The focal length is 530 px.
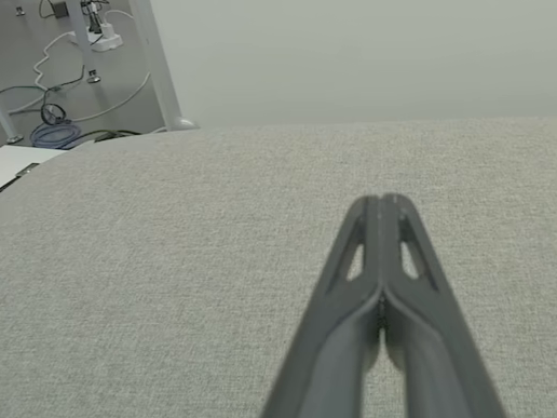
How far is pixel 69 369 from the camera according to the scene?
11.68 inches

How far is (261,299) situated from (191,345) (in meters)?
0.04

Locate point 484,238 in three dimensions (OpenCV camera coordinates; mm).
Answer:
(125, 18, 308)

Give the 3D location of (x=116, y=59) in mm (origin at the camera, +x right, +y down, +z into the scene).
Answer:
(-545, -512, 1857)

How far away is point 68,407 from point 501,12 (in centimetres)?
59.9

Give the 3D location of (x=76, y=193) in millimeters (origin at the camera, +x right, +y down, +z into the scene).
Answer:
(-160, -14, 450)

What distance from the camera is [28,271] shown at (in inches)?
14.75

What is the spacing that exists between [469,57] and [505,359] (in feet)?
1.65

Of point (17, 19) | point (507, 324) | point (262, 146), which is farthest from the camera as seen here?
point (17, 19)

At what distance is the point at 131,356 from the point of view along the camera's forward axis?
11.57 inches

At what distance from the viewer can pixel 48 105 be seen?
1569 millimetres

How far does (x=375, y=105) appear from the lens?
718 millimetres

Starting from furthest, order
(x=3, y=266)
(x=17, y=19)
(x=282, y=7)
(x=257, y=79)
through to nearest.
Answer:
(x=17, y=19), (x=257, y=79), (x=282, y=7), (x=3, y=266)

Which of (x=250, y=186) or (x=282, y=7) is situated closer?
(x=250, y=186)

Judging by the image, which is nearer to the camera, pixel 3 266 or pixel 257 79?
pixel 3 266

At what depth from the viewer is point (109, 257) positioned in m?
0.36

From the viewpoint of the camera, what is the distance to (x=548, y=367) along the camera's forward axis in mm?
236

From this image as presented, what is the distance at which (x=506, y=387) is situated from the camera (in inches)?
9.19

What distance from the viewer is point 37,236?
0.41 metres

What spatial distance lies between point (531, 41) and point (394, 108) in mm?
199

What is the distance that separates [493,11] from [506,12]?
1.6cm

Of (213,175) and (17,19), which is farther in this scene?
(17,19)

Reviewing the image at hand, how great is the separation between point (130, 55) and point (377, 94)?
1.38 meters
